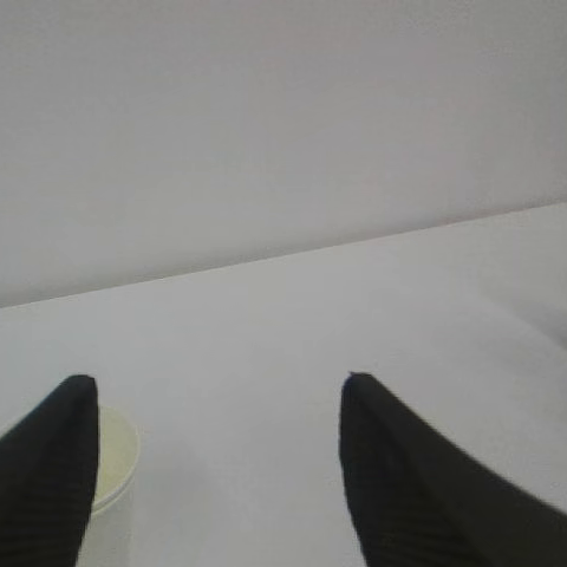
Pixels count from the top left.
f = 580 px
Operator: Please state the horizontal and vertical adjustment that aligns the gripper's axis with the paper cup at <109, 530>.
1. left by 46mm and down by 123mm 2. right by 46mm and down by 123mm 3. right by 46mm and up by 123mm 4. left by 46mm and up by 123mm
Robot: 1.
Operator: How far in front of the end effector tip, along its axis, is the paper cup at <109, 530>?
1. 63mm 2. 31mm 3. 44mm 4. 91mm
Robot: 4.
